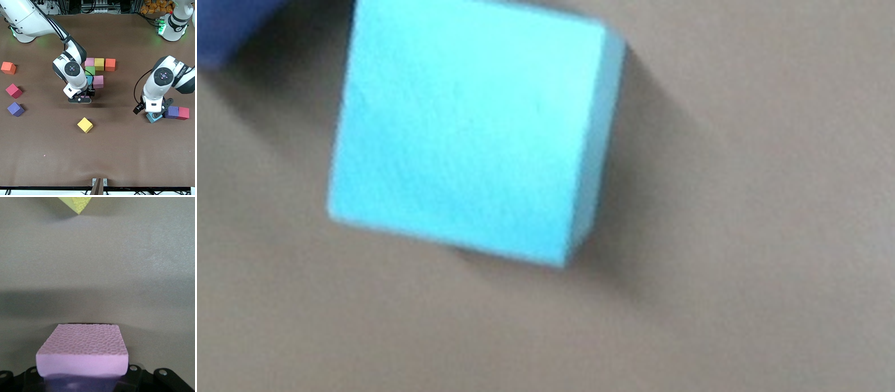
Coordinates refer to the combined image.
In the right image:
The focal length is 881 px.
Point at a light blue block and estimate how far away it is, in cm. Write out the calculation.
Pixel: (474, 118)
Edge pixels: (446, 243), (498, 2)
Span in pixels = sqrt((498 - 446)^2 + (243 - 2)^2) = 247 px
Actual span: about 5.9 cm
Distance = focal length * actual span / span in pixels = 881 * 5.9 / 247 = 21.0 cm
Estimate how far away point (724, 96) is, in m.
0.269
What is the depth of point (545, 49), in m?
0.208
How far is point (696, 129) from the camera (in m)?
0.271
